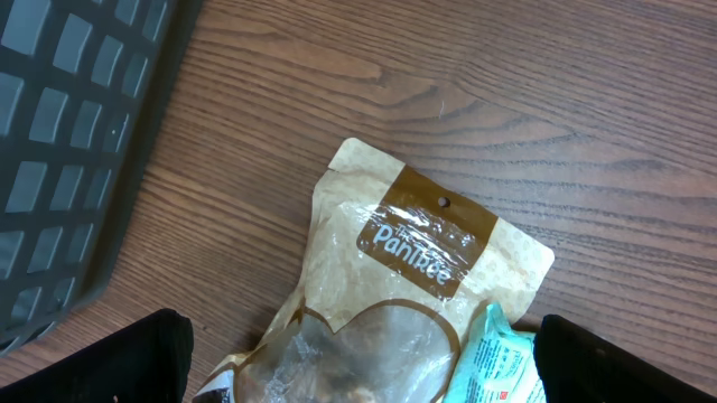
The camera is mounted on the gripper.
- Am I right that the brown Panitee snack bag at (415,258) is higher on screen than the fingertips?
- Yes.
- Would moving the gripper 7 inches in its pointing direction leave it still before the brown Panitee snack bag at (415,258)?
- No.
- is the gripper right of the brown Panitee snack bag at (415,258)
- No.
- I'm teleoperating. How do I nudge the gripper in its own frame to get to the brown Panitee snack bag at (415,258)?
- 1.4 inches right / 2.3 inches down / 4.6 inches forward.
